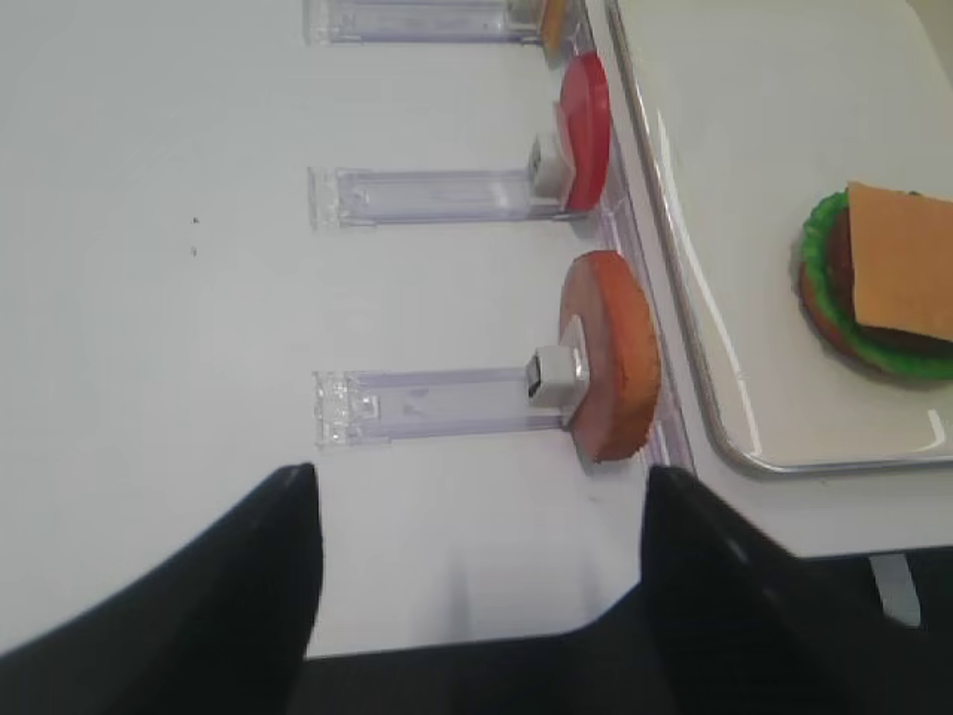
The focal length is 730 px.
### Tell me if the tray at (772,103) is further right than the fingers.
Yes.

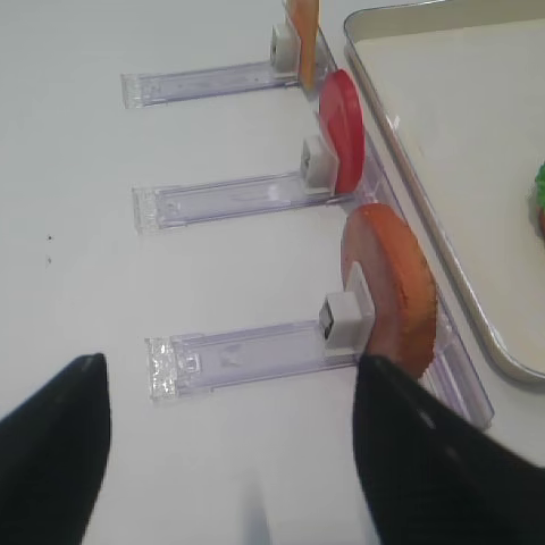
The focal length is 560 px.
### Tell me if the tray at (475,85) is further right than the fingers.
Yes.

